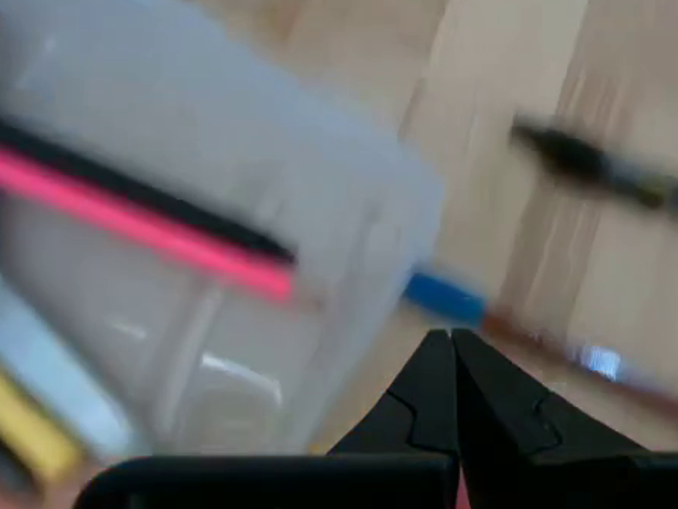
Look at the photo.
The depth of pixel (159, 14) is 16.2cm.
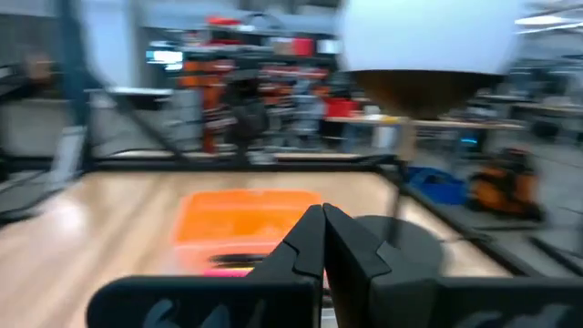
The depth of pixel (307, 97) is 222.9cm.
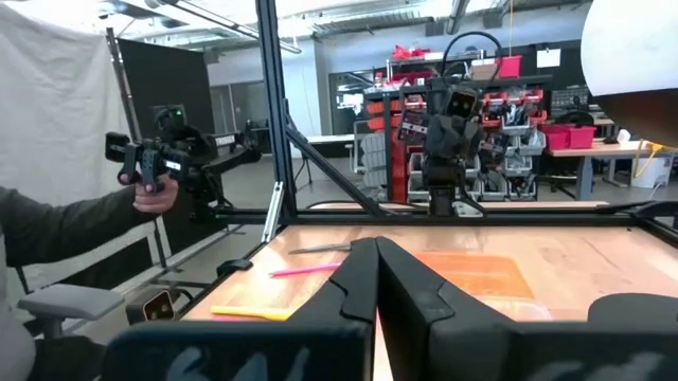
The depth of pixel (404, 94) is 241.9cm.
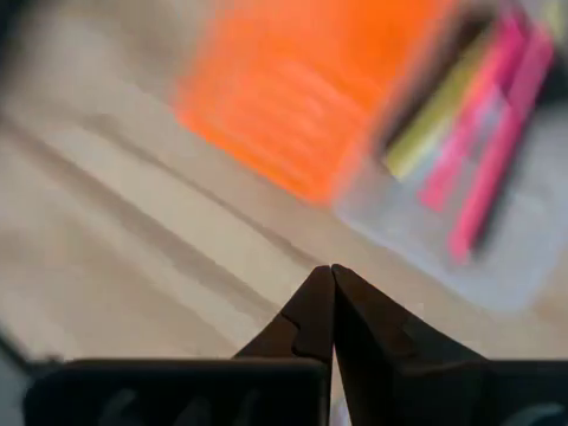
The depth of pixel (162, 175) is 34.4cm.
